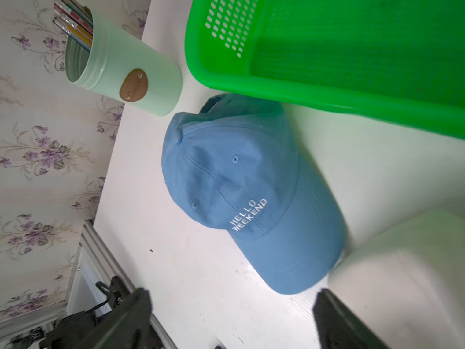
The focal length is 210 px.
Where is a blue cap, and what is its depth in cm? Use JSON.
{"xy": [237, 177], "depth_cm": 21.5}
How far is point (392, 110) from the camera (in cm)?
14.1
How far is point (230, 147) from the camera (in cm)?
20.9
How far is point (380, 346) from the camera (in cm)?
6.3
